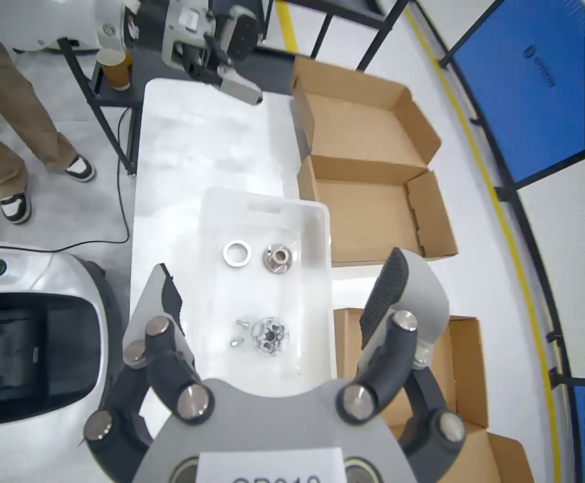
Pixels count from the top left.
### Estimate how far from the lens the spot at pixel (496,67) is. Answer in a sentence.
The camera sees the spot at pixel (496,67) at a depth of 1.506 m.

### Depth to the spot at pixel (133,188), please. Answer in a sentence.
The distance between the lens and the spot at pixel (133,188) is 0.909 m.

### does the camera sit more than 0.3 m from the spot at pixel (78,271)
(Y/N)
Y

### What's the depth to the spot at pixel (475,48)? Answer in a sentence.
The spot at pixel (475,48) appears at a camera distance of 1.624 m.

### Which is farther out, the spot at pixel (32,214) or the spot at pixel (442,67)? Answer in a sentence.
Comparing the spot at pixel (442,67) and the spot at pixel (32,214), the more distant object is the spot at pixel (442,67).

